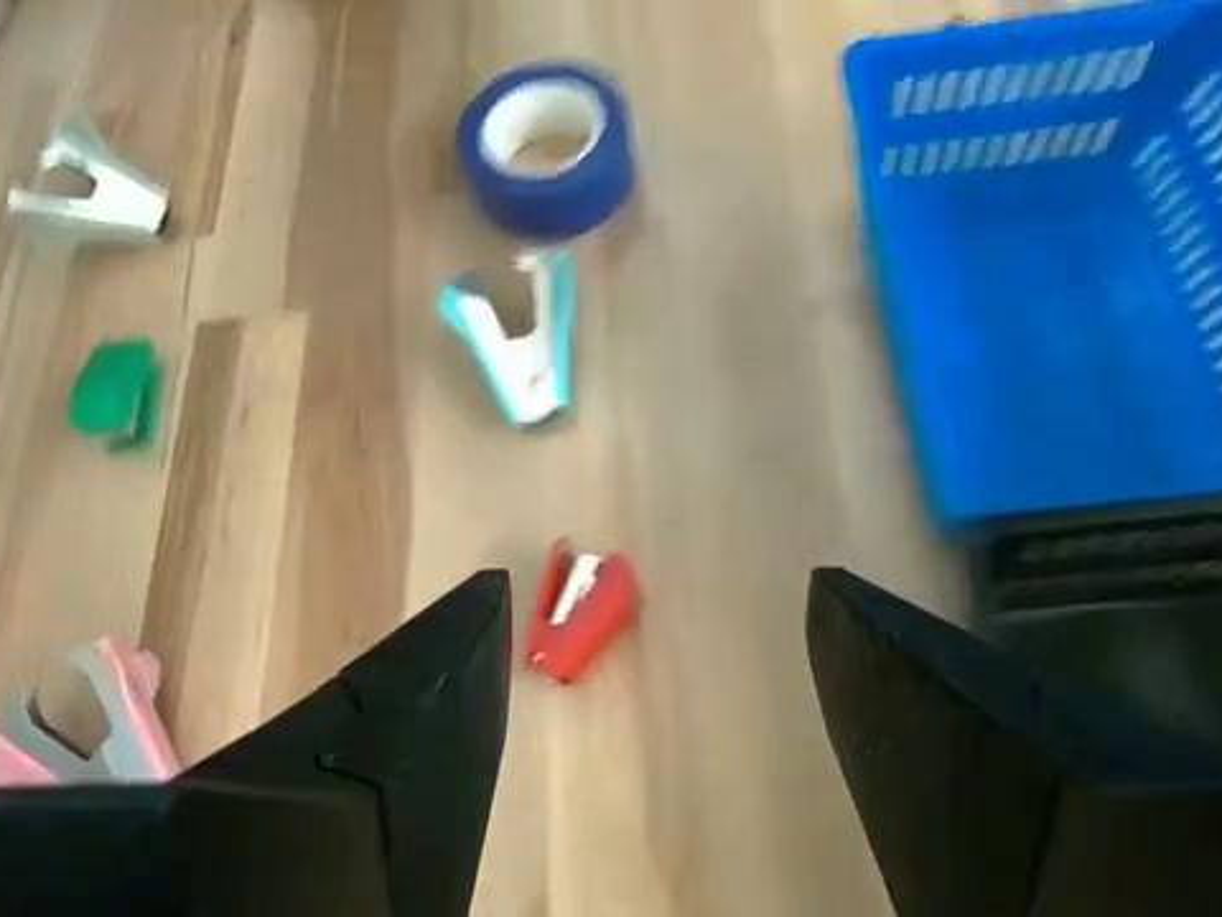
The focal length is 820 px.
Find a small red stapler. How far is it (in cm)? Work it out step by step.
Location: (579, 612)
Edges: (564, 684), (600, 554)
Size in the image = √((600 - 564)² + (684 - 554)²) = 135 px
Actual size ≈ 3.8 cm
Depth = focal length · actual size / size in the image = 820 · 3.8 / 135 = 23.1 cm
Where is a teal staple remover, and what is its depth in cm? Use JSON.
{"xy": [515, 345], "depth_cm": 26.9}
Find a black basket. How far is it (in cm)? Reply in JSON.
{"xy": [1190, 666], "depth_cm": 21.7}
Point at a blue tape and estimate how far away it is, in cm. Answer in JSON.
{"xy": [546, 146], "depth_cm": 30.4}
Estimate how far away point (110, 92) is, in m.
0.368
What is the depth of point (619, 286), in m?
0.293
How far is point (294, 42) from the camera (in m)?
0.366
